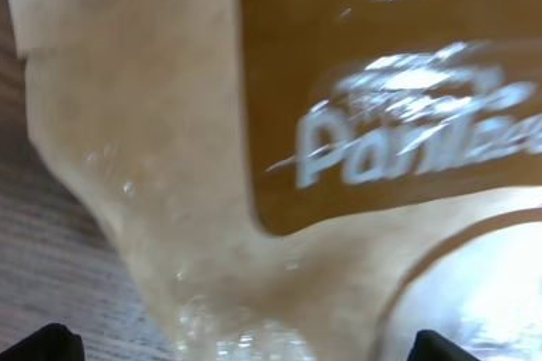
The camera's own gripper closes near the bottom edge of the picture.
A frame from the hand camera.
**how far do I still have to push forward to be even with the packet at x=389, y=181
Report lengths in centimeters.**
About 1.1 cm

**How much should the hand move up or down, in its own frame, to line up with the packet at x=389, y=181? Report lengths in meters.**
0.034 m up

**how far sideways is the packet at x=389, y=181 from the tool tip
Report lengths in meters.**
0.031 m right

